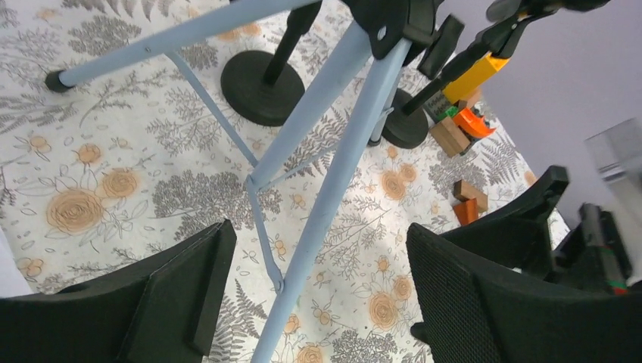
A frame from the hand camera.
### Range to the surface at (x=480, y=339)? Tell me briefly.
The surface at (x=480, y=339) sits 7.9 centimeters from the camera.

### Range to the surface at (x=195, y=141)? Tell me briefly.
The surface at (x=195, y=141) sits 35.3 centimeters from the camera.

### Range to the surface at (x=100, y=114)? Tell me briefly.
The surface at (x=100, y=114) sits 31.8 centimeters from the camera.

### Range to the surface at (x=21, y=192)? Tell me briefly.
The surface at (x=21, y=192) sits 26.6 centimeters from the camera.

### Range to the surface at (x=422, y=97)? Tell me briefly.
The surface at (x=422, y=97) sits 47.7 centimeters from the camera.

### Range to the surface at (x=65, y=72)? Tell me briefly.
The surface at (x=65, y=72) sits 28.4 centimeters from the camera.

